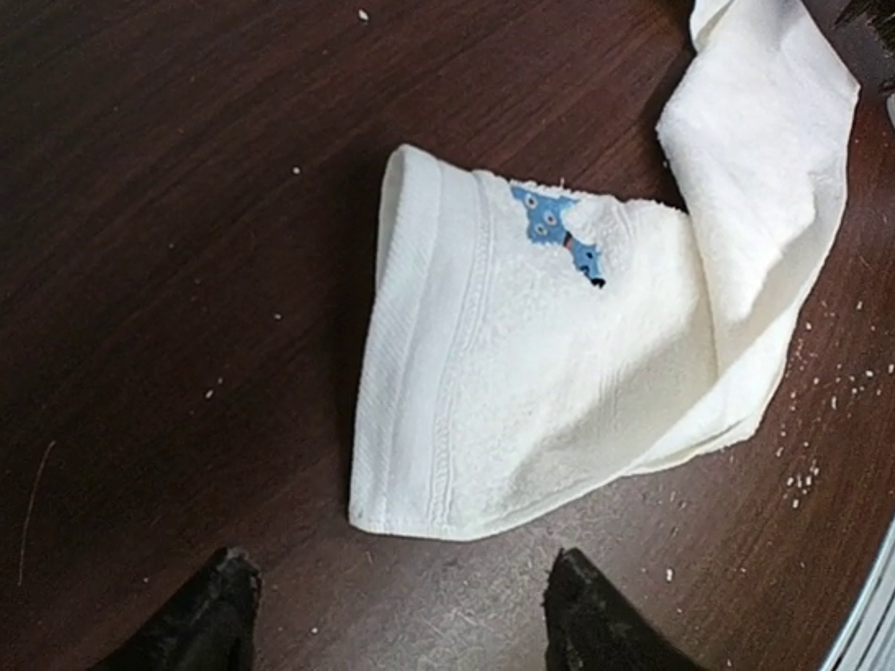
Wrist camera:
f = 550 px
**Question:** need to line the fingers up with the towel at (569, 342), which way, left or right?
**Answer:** right

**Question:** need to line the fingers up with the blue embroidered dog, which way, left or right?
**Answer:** right

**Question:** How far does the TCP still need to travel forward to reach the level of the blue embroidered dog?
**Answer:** 11.9 cm

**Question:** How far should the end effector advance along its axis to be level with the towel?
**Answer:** 10.1 cm

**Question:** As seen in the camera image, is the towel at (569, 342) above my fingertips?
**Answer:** yes

